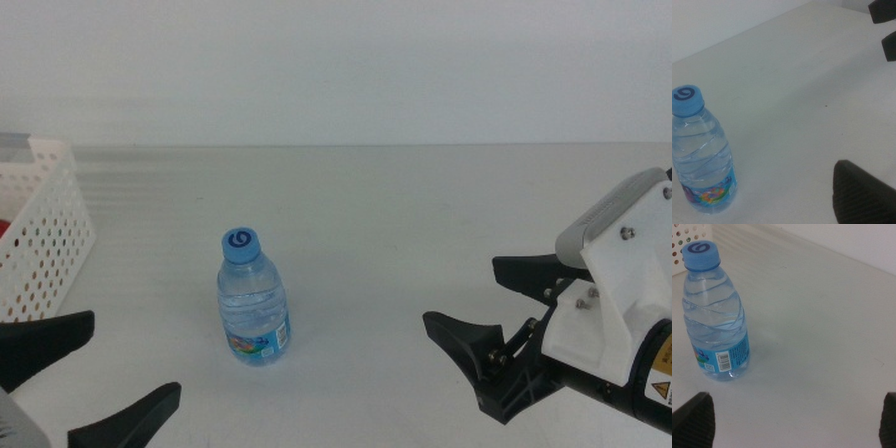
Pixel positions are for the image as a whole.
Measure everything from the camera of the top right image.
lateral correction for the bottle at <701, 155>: left
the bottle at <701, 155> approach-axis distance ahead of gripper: 14.4 centimetres
